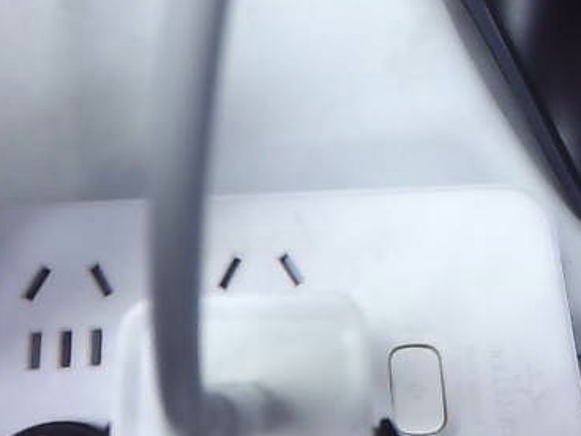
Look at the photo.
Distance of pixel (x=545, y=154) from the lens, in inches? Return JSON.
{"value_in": 7.2}

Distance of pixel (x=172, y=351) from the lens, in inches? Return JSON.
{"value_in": 3.0}

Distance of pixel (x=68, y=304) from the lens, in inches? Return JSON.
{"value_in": 6.4}

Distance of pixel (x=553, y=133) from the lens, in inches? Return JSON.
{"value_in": 6.8}

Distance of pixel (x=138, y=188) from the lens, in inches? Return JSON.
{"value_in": 7.9}

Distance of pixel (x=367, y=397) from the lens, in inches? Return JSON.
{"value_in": 3.7}

